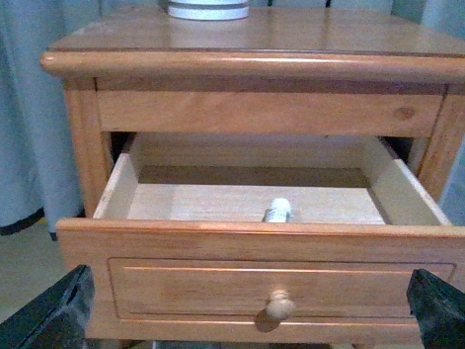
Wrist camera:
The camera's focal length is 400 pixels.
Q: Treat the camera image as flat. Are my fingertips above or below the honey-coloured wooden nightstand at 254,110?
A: In the camera image, the fingertips are below the honey-coloured wooden nightstand at 254,110.
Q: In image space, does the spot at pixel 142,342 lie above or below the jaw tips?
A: The spot at pixel 142,342 appears below the jaw tips in the camera image.
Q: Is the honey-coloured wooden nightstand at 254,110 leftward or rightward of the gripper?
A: right
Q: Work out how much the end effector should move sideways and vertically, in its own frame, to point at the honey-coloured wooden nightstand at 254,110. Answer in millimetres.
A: Move 38 mm to the right and 66 mm down.
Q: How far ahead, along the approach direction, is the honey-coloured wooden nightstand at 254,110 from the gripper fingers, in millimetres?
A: The honey-coloured wooden nightstand at 254,110 is 357 mm ahead.
